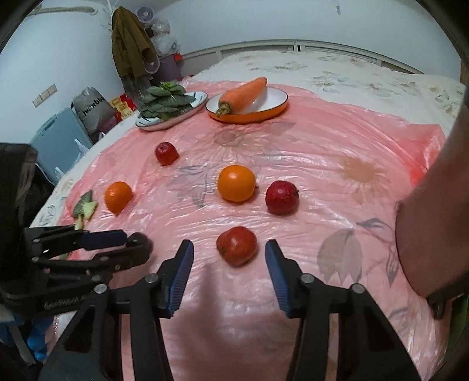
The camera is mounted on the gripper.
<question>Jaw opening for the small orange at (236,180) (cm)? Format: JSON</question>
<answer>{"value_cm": 3.9}</answer>
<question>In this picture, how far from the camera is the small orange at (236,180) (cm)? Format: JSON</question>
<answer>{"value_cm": 17.9}</answer>
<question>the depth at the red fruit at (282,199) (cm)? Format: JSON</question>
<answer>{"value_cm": 16.0}</answer>
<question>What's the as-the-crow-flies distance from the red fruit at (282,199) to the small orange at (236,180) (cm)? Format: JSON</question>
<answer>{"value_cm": 4.9}</answer>
